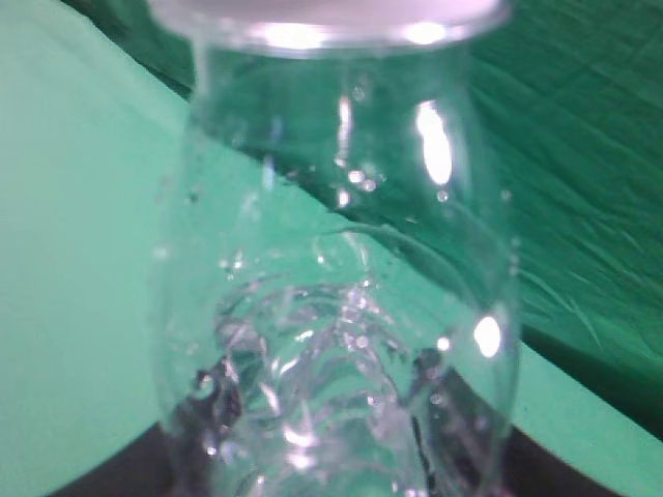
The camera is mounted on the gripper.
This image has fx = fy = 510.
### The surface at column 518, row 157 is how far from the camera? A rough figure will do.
Around 40 cm.

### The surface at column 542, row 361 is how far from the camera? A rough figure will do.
Around 42 cm.

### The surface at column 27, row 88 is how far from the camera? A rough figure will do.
Around 46 cm.

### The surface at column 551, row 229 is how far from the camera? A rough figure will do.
Around 41 cm.

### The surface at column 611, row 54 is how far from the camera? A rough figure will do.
Around 33 cm.

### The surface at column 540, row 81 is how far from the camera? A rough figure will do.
Around 36 cm.

